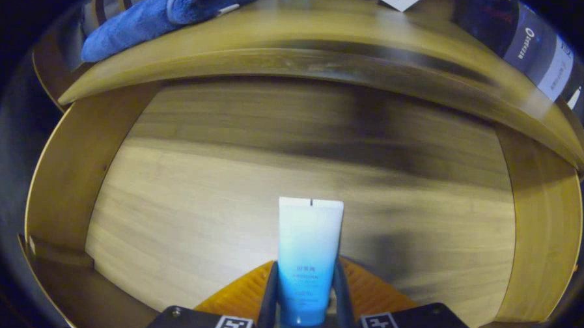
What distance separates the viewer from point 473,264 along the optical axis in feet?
0.407

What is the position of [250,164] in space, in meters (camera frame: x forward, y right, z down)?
(0.186, -0.037, 0.001)

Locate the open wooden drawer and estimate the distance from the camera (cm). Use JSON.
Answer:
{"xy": [215, 175], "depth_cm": 18.3}

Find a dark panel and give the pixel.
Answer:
(530,45)

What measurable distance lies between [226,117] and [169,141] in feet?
0.229

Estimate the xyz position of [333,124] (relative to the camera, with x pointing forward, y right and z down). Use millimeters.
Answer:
(204, 40, -45)

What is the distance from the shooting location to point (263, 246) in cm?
15.3

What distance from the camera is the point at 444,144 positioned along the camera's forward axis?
0.189 m

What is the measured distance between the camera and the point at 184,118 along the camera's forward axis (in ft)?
0.725

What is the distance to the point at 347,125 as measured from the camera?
0.204m

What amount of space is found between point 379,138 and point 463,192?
4.31 inches

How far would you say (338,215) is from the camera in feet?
0.381

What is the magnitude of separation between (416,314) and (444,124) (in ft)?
0.775

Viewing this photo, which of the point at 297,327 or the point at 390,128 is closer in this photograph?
the point at 297,327

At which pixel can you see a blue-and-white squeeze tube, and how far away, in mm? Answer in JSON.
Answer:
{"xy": [308, 259], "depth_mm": 115}

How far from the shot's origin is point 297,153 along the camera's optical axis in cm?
18.9

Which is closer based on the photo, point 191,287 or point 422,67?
point 422,67

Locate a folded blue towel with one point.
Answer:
(166, 12)

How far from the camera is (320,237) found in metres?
0.116

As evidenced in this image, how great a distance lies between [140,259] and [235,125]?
0.182 metres
